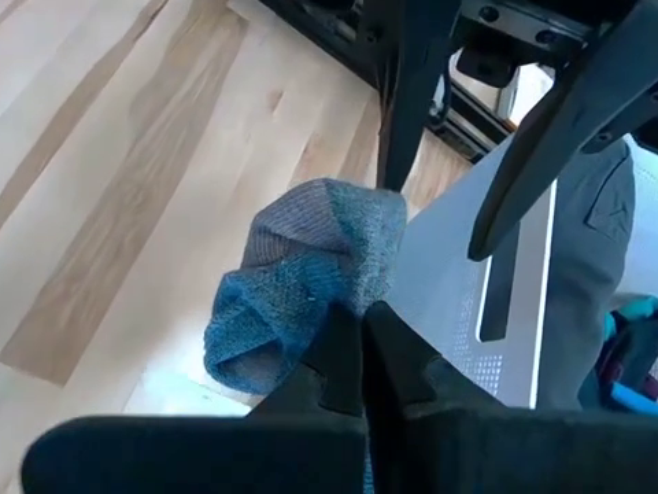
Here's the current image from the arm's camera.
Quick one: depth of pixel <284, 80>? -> 45.8 centimetres, roughly.
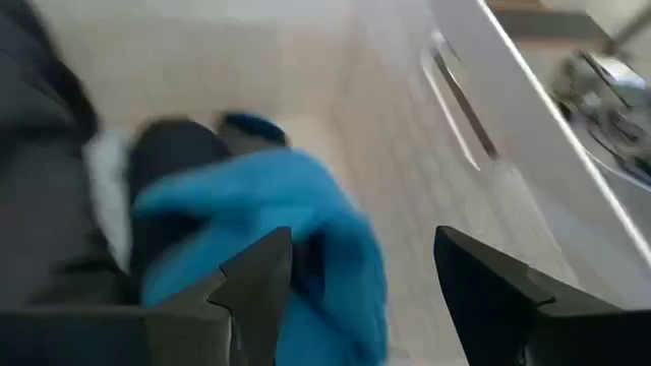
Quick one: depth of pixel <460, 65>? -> 18.5 centimetres, roughly.
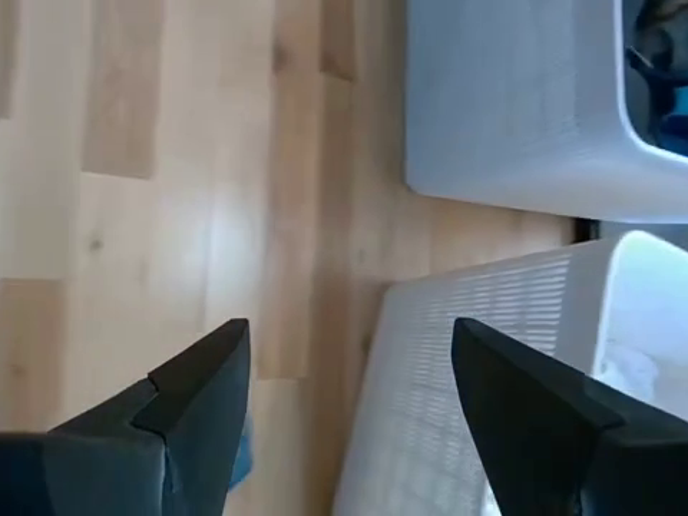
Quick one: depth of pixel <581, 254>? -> 25.2 centimetres, roughly.
